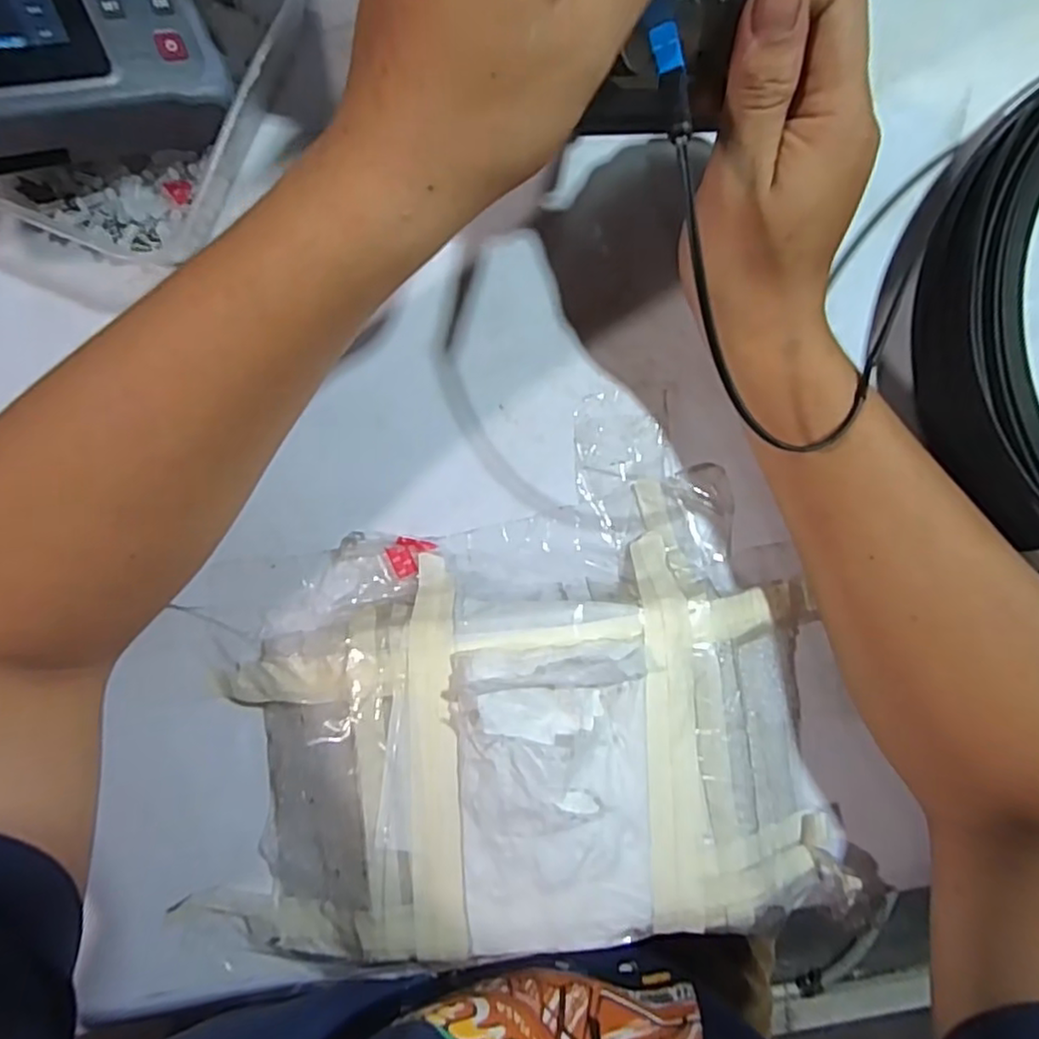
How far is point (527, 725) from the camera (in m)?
0.262
